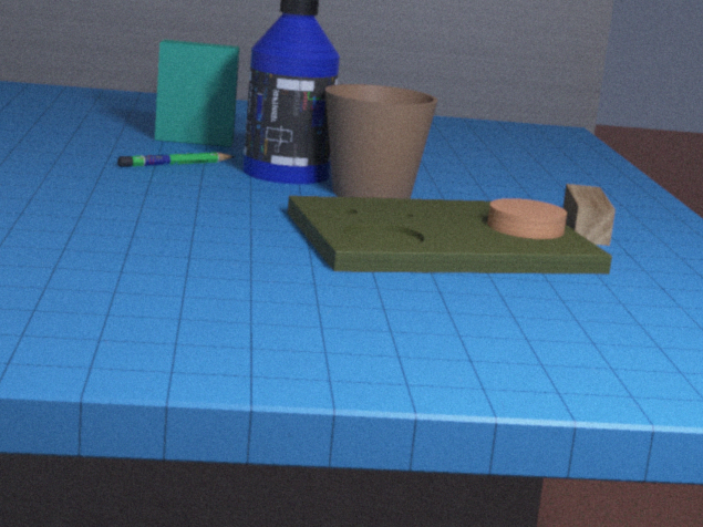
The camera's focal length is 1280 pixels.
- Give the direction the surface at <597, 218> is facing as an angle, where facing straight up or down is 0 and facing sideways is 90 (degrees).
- 90 degrees
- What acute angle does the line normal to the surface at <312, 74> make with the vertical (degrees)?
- 89 degrees
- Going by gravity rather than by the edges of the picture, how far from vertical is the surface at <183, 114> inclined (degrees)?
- 0 degrees
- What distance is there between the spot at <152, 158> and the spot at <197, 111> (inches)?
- 4.2 inches
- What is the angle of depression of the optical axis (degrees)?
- 17 degrees
